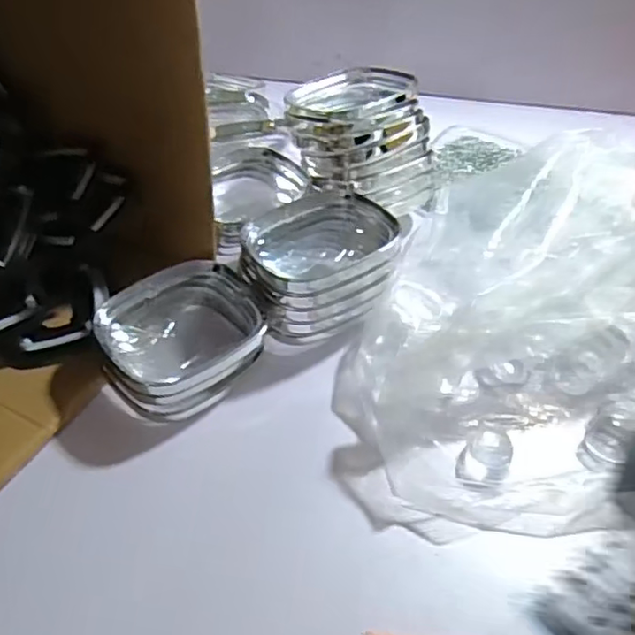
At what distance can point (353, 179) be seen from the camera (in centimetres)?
56.1

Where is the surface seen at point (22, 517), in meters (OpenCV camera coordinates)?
(-0.192, 0.131, 0.404)

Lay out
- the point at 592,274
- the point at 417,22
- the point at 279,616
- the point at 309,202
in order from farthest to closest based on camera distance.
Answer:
1. the point at 417,22
2. the point at 309,202
3. the point at 592,274
4. the point at 279,616

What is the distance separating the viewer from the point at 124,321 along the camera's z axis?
0.464 meters

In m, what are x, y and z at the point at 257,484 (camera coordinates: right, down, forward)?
(-0.042, 0.116, 0.432)

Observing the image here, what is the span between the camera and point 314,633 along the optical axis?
38.2cm

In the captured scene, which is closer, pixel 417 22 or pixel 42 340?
pixel 42 340

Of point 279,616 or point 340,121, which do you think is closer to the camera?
point 279,616

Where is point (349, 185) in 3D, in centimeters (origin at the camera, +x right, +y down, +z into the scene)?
(3.0, -12.1, 56.6)

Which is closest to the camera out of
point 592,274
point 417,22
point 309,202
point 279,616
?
point 279,616

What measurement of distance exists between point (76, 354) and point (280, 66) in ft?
1.646

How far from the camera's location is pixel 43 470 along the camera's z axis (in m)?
0.421

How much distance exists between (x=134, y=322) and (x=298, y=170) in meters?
0.225

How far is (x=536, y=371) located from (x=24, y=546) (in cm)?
39.2

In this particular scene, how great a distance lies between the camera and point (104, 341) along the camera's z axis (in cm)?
44.0

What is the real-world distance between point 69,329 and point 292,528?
235 mm

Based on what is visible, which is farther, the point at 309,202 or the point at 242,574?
the point at 309,202

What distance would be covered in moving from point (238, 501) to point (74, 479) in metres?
0.112

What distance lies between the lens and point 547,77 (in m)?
0.797

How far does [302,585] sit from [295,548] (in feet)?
0.075

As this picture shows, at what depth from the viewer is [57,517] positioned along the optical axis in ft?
1.342

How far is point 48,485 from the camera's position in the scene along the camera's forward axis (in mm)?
416

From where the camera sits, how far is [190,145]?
0.468 metres
